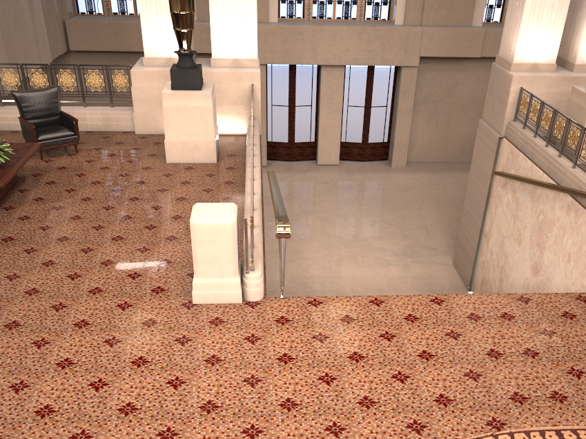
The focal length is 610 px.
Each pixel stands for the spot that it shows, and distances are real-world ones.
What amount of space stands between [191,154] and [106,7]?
943cm

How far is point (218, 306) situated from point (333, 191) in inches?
423

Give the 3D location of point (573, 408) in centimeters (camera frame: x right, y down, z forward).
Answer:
(204, 136, 423)

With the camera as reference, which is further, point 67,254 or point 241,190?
point 241,190

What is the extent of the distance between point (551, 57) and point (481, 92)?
751cm

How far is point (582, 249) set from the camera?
24.8ft

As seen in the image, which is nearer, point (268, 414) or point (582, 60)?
point (268, 414)

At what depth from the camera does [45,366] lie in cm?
459

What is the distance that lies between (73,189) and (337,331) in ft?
14.3

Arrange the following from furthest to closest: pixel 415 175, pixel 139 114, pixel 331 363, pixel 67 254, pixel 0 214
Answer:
pixel 415 175 → pixel 139 114 → pixel 0 214 → pixel 67 254 → pixel 331 363

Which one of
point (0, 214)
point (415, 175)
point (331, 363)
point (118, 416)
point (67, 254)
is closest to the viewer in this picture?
point (118, 416)

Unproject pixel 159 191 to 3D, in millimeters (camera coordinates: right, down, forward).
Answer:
(-1670, -335, 7793)

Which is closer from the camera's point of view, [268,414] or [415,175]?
[268,414]

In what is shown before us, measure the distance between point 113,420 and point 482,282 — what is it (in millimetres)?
8316

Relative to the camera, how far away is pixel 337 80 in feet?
54.6

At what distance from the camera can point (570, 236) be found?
7.87m

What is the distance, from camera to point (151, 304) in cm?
541

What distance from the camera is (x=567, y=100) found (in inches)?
397

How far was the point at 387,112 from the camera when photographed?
17434mm

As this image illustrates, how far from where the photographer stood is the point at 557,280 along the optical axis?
816 cm

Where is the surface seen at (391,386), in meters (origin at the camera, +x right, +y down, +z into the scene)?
(0.74, 1.25, 4.42)

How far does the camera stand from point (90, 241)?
21.4 feet

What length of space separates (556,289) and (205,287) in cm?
520
